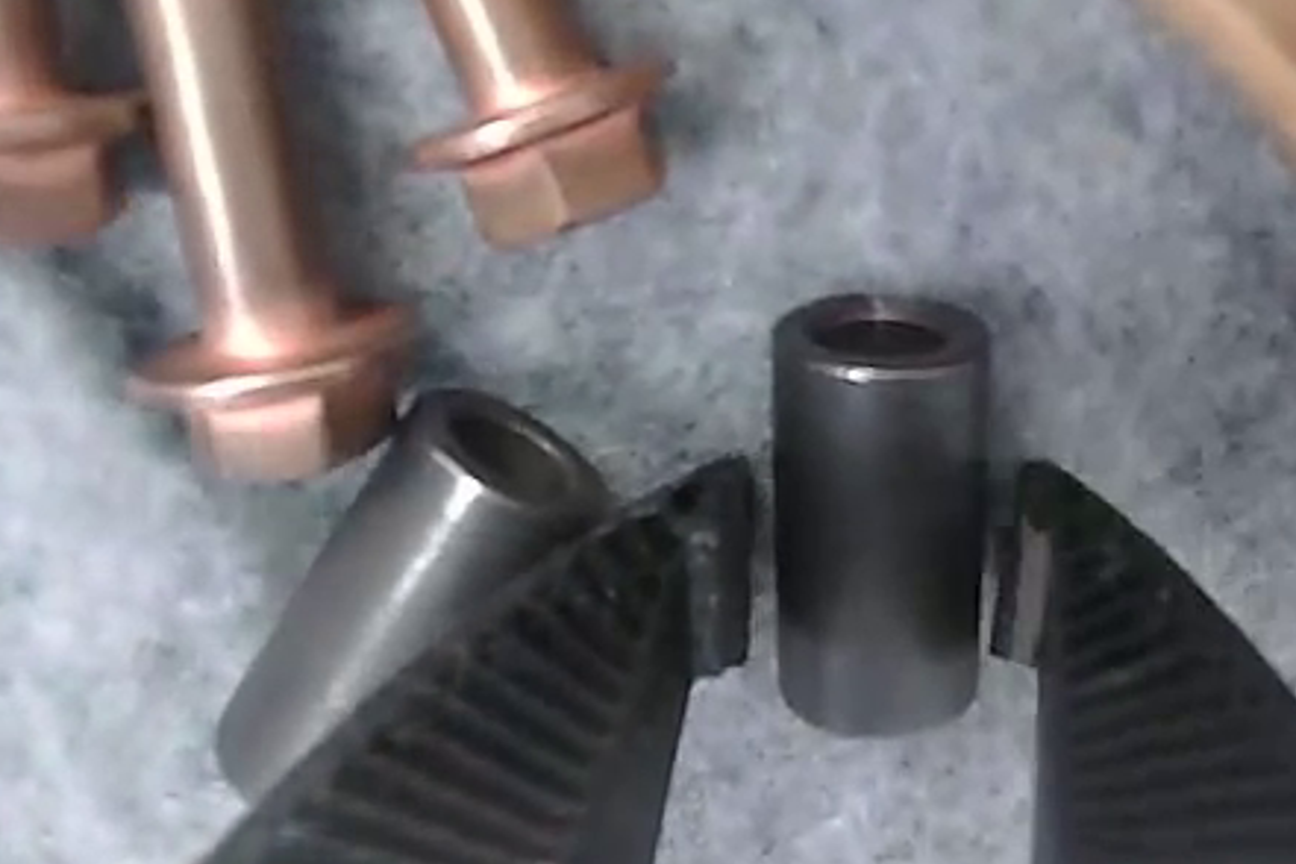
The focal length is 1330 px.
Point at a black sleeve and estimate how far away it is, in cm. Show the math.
Pixel: (880, 512)
Edge pixels: (881, 295), (881, 736)
Apparent span = 736 - 295 = 441 px
Actual span ~ 3.8 cm
Distance from the camera = focal length * actual span / apparent span = 1330 * 3.8 / 441 = 11.5 cm
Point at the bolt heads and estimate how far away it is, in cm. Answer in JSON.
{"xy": [268, 395], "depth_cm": 10.4}
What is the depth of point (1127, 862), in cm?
8.2
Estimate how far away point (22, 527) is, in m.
0.118
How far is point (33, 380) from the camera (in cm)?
11.4
